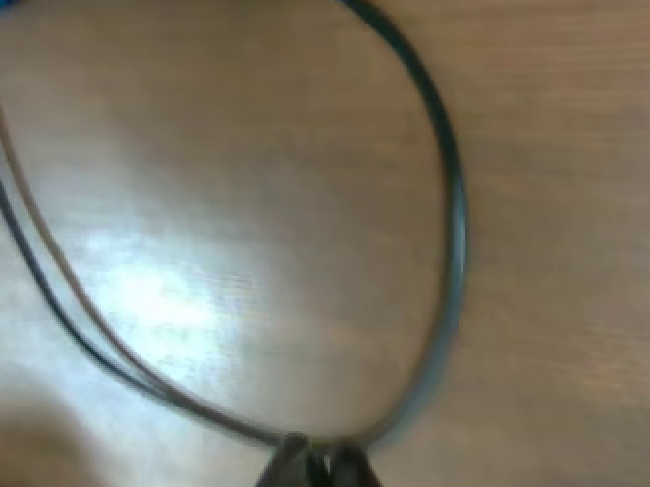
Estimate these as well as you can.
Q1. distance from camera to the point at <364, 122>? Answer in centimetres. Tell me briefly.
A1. In camera coordinates, the point at <364, 122> has a depth of 19.2 centimetres.

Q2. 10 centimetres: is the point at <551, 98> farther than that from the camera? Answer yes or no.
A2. yes

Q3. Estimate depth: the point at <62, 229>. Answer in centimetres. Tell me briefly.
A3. The point at <62, 229> has a depth from the camera of 26.7 centimetres.

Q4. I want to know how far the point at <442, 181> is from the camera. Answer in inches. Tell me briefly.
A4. From where the picture was taken, the point at <442, 181> is about 7.4 inches away.

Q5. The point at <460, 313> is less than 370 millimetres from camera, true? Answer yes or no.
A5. yes

